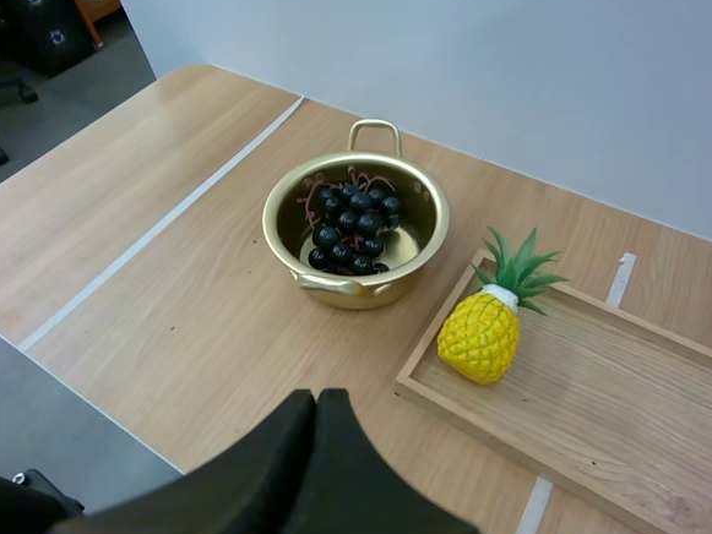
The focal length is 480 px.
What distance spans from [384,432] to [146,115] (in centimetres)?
53.6

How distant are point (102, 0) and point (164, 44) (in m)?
1.86

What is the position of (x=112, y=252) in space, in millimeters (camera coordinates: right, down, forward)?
(-256, -15, 508)

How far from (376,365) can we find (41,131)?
77.75 inches

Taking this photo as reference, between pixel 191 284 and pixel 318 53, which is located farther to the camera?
pixel 318 53

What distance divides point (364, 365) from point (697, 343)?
10.94 inches

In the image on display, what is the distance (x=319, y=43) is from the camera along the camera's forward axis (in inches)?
22.95

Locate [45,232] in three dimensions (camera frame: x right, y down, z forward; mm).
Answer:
(-340, -38, 532)

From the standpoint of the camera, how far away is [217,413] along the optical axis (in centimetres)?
39.3

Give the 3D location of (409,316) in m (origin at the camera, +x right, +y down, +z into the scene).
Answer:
(0.050, 0.046, 0.439)

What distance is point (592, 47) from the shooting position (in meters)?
0.41

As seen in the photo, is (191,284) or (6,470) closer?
(191,284)

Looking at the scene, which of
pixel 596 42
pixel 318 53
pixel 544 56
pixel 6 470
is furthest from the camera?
pixel 6 470

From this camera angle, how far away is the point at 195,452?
373 millimetres

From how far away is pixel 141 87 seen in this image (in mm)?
1991

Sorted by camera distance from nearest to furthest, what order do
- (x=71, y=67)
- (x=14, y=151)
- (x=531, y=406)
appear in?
1. (x=531, y=406)
2. (x=14, y=151)
3. (x=71, y=67)

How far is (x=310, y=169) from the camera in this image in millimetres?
469

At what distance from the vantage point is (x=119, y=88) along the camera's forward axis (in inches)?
78.84

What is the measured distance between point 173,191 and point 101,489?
2.811 feet

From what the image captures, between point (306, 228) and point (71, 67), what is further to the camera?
point (71, 67)

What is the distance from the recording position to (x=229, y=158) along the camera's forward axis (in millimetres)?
592

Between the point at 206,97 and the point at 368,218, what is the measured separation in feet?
1.24

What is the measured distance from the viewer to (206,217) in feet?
1.75
